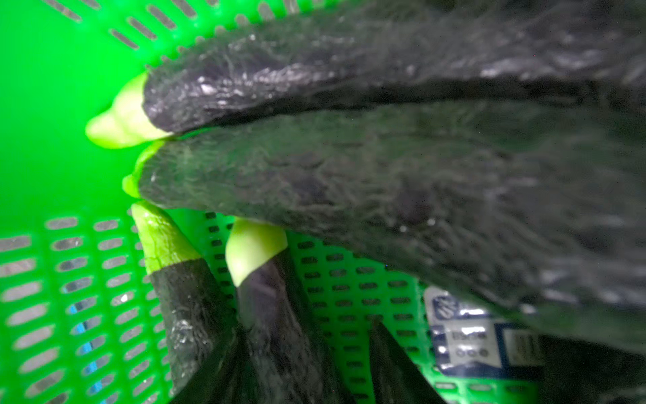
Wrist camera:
- How far off is the eggplant located at <375, 52> from the hand's fingertips? No need to be exact.
- roughly 9 cm
